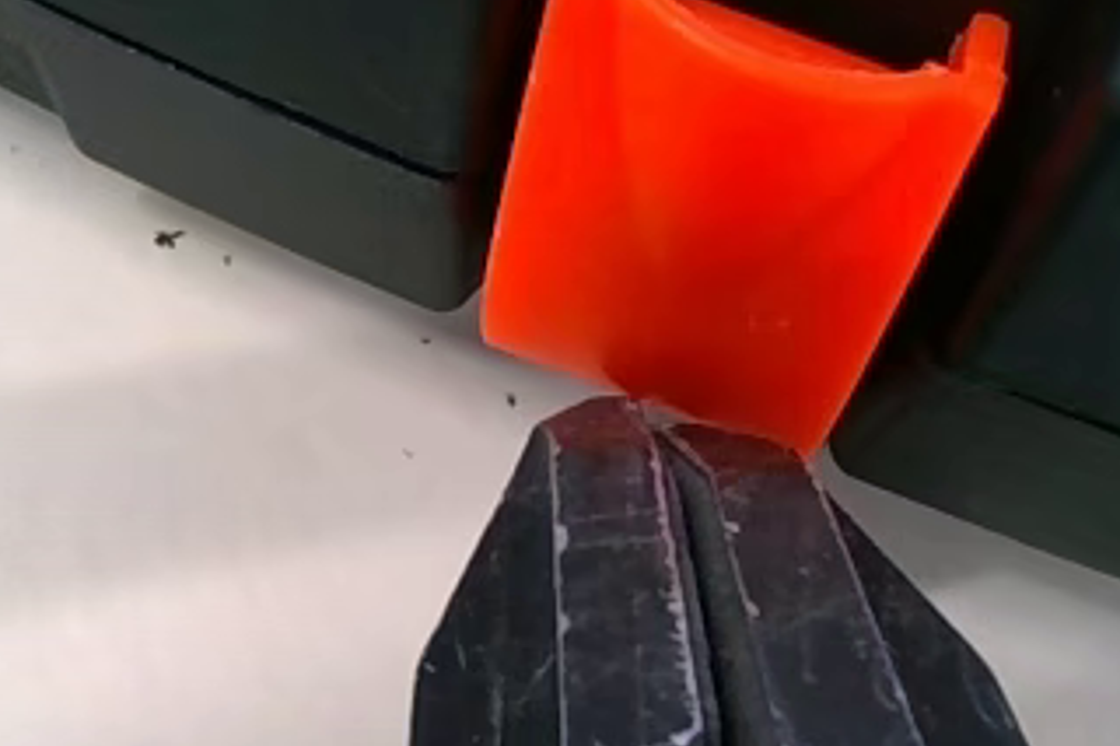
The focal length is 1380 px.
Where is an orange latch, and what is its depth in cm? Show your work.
Location: (729, 190)
Edges: (528, 103), (926, 247)
Size in the image = sqrt((926 - 528)**2 + (247 - 103)**2) = 423 px
Real size ~ 2.6 cm
Distance = focal length * real size / size in the image = 1380 * 2.6 / 423 = 8.5 cm
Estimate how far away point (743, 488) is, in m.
0.078
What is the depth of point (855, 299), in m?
0.084
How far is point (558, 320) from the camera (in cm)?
9.3
